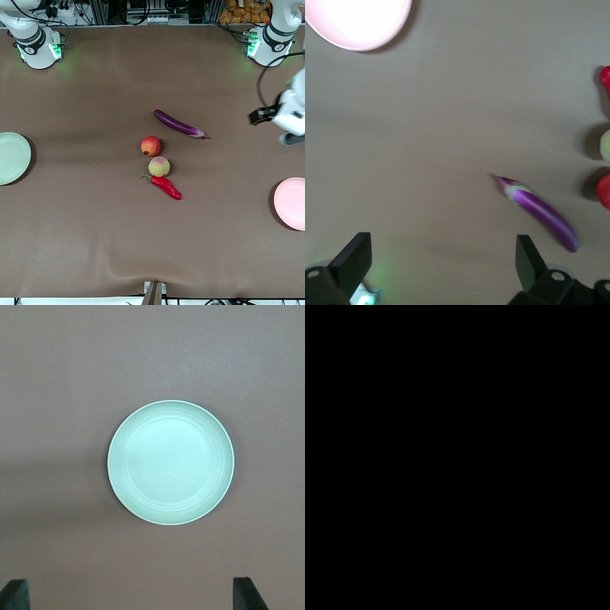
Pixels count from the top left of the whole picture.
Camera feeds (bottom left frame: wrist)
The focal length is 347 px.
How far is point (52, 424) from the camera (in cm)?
61.8
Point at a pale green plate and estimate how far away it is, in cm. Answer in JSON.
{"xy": [172, 463], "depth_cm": 62.7}
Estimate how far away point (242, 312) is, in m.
0.596
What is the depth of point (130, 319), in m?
0.594
